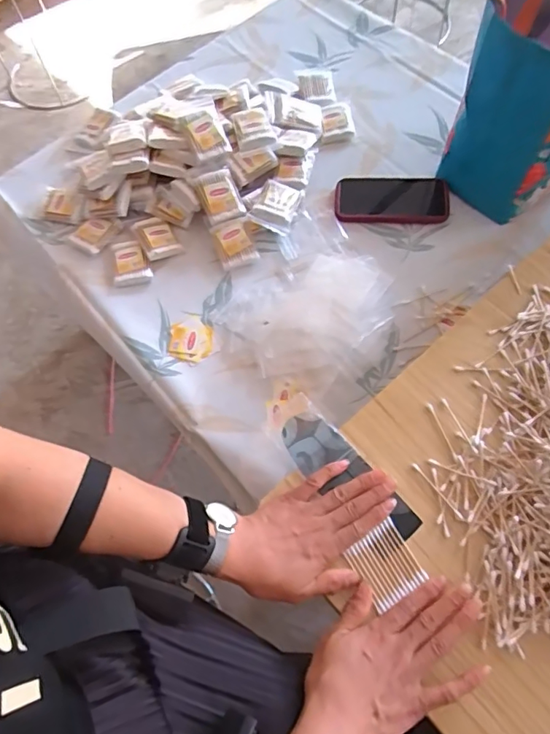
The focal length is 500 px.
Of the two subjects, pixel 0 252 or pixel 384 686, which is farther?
pixel 0 252

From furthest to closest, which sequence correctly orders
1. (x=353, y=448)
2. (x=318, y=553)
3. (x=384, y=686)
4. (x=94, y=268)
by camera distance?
1. (x=94, y=268)
2. (x=353, y=448)
3. (x=318, y=553)
4. (x=384, y=686)

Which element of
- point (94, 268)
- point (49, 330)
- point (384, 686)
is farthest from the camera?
point (49, 330)

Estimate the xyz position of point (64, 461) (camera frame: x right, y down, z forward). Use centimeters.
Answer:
(-16.2, 7.3, 38.2)

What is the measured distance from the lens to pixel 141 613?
42.4 centimetres

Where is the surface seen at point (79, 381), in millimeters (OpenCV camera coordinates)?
(-490, 38, 1248)

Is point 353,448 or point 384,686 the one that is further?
point 353,448

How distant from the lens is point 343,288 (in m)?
0.69

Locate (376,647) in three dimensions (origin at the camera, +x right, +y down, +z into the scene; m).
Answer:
(0.092, 0.255, 0.452)

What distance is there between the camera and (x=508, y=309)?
0.63 meters

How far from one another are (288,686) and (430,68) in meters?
1.00

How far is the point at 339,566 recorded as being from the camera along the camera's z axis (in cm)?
50.2

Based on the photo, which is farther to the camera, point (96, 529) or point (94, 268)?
point (94, 268)

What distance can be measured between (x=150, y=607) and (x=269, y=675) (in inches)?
4.96

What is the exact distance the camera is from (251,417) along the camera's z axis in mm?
644

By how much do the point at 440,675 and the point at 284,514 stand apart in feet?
0.67

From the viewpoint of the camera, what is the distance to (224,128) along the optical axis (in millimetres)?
769

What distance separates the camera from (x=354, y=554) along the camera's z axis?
0.51 m

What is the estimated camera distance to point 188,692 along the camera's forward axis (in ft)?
1.34

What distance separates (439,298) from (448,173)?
22.7 cm

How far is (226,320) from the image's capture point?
712 mm

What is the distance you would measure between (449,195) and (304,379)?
0.39 m

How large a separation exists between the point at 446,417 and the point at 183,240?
0.47 meters
